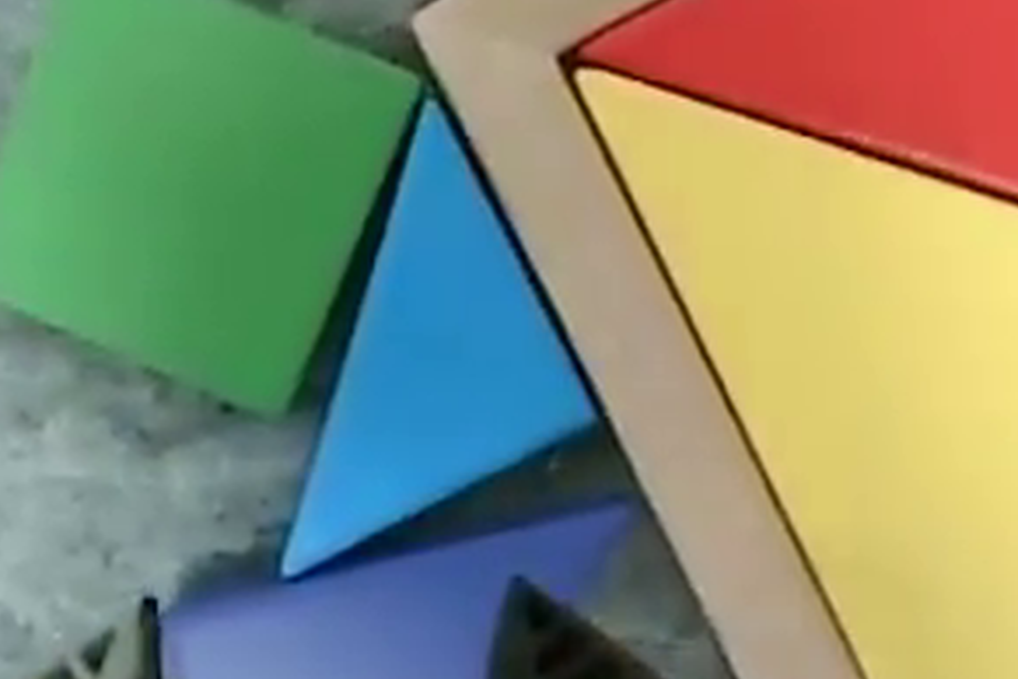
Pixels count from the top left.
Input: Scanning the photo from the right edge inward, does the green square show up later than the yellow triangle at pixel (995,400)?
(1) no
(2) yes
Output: (2) yes
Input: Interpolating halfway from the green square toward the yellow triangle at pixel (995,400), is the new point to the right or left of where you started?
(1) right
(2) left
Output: (1) right
